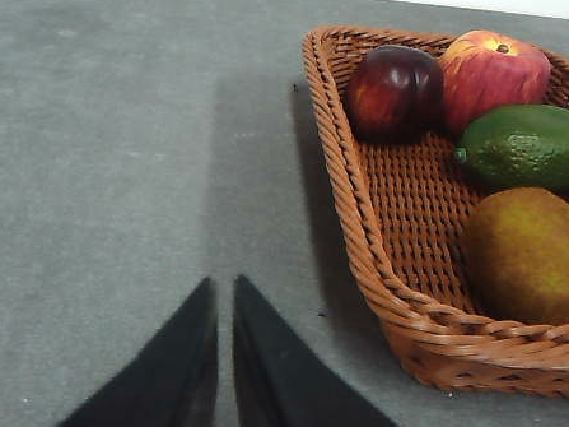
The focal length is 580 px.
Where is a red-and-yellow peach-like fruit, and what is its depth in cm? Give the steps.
Position in the image: (495, 77)
Edge pixels: (441, 91), (542, 52)
Span in the image = √((542 − 441)² + (91 − 52)²) = 108 px
True span ≈ 6.7 cm
Depth = focal length × true span / span in the image = 580 × 6.7 / 108 = 36.0 cm
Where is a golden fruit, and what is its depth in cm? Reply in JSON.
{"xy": [541, 254], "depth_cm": 24.3}
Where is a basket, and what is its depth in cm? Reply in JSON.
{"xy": [382, 270], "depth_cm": 21.0}
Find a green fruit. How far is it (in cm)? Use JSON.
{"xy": [528, 148], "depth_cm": 32.2}
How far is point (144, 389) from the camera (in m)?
0.080
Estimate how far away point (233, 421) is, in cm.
22.1
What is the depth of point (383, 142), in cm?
38.1
